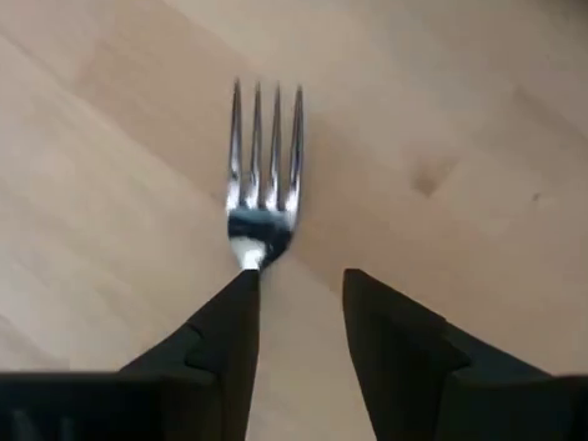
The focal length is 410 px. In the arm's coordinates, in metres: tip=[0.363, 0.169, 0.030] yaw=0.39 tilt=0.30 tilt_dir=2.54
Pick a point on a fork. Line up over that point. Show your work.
Fork: pixel (262, 216)
Where the gripper would land: (313, 256)
Gap right in the picture ≈ -0.018 m
Gap up in the picture ≈ 0.015 m
Picture right, in the arm's axes = (cos(yaw), sin(yaw)) = (cos(0.39), sin(0.39)) = (0.925, 0.380)
Picture up, in the arm's axes = (-sin(yaw), cos(yaw)) = (-0.380, 0.925)
Move = gap right × picture right + gap up × picture up = -0.018 × (0.925, 0.380) + 0.015 × (-0.380, 0.925) = (-0.022, 0.007) m
New position = tip + move = (0.363, 0.169) + (-0.022, 0.007) = (0.341, 0.176) m
Distance to move = √((-0.022)² + 0.007²) = 0.023 m
Lined up to begin with (within 0.02 m)? 0.023 ≥ 0.02, so no
